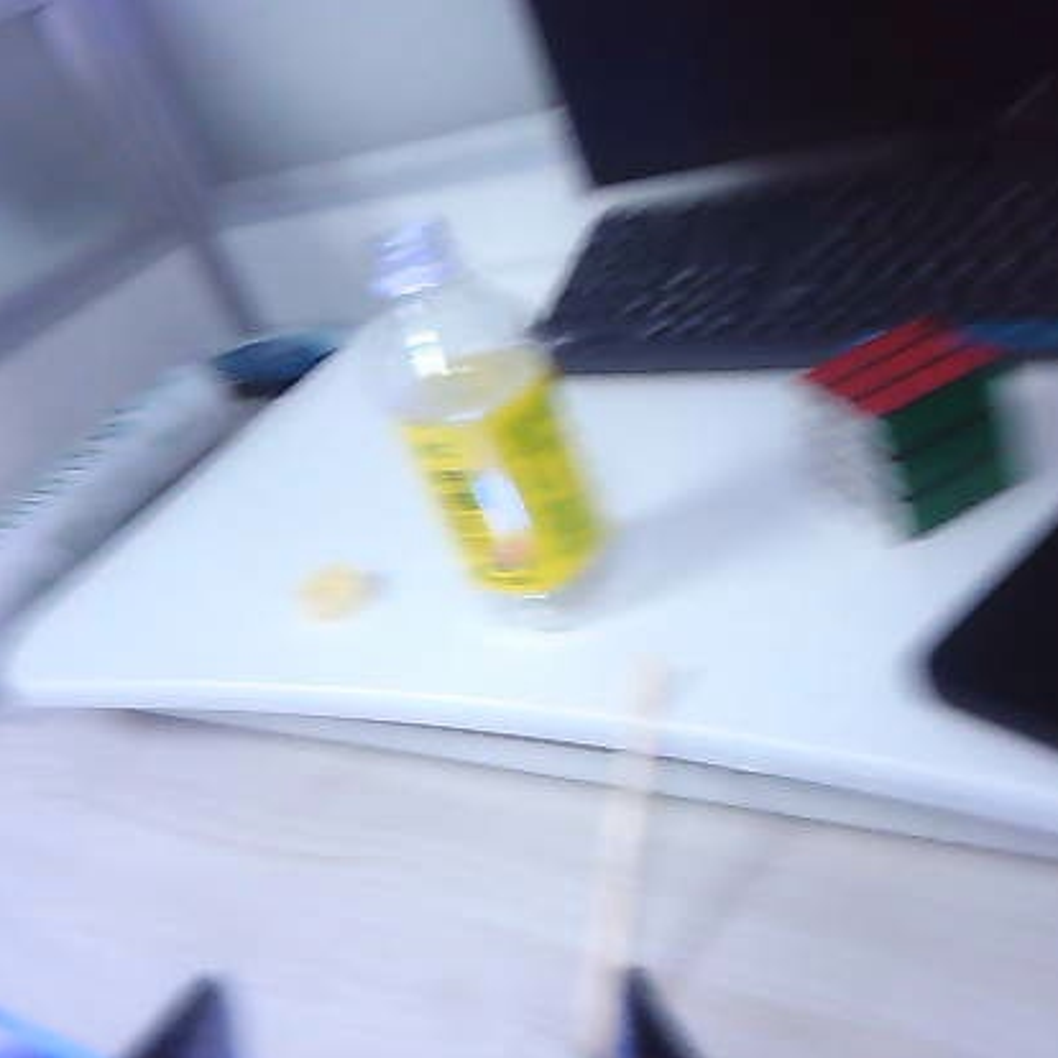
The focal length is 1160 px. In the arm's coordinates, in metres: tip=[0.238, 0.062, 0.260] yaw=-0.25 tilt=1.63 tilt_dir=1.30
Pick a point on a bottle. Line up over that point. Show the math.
Bottle: at (468, 387)
Going straight down, the gripper lands: below the image
Error right in the image ≈ -0.046 m
Error up in the image ≈ 0.343 m
Image right, in the arm's axes = (cos(yaw), sin(yaw)) = (cos(-0.25), sin(-0.25)) = (0.969, -0.247)
Image up, in the arm's axes = (-sin(yaw), cos(yaw)) = (0.247, 0.969)
Move = error right * image right + error up * image up = -0.046 * (0.969, -0.247) + 0.343 * (0.247, 0.969) = (0.040, 0.344) m
Target = tip + move = (0.238, 0.062) + (0.040, 0.344) = (0.278, 0.406) m
Distance to move = sqrt(0.040^2 + 0.344^2) = 0.346 m
Already lined up (within 0.02 m)? 0.346 >= 0.02, so no
